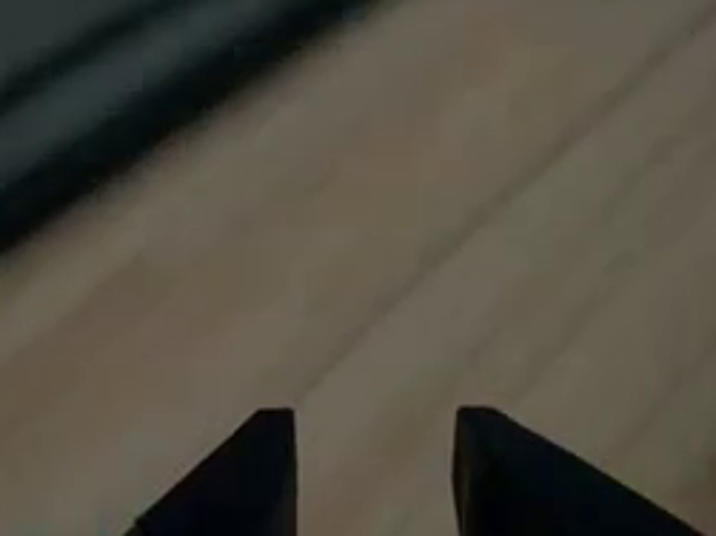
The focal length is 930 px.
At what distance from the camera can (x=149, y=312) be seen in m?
0.36

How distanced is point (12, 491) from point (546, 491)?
0.27m

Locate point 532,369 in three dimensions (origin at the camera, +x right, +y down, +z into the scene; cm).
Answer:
(6.5, 3.9, 35.5)

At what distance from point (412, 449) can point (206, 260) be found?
119 mm

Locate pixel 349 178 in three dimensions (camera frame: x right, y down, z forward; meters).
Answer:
(-0.005, -0.040, 0.421)

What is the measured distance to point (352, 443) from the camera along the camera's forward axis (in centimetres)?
32.7

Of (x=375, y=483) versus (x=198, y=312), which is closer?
(x=375, y=483)

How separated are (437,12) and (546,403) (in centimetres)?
25.6

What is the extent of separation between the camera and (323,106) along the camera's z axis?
45.6 cm

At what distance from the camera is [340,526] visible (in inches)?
12.03

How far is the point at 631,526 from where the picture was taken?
0.08 meters

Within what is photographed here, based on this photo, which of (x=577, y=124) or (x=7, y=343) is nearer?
(x=7, y=343)

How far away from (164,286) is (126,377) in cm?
4.7

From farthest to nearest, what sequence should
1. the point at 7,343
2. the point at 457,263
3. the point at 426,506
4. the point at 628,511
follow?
the point at 457,263
the point at 7,343
the point at 426,506
the point at 628,511

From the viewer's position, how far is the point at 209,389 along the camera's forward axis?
340mm

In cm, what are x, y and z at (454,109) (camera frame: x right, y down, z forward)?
(4.6, -7.7, 45.8)

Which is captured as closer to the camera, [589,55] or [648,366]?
[648,366]

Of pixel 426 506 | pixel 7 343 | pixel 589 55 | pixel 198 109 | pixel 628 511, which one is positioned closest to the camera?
pixel 628 511

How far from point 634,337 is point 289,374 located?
13.5 cm

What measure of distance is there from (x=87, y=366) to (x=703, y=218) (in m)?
0.27

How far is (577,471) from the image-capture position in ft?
0.29

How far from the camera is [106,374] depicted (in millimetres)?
341

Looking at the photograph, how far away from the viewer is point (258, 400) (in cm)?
33.7
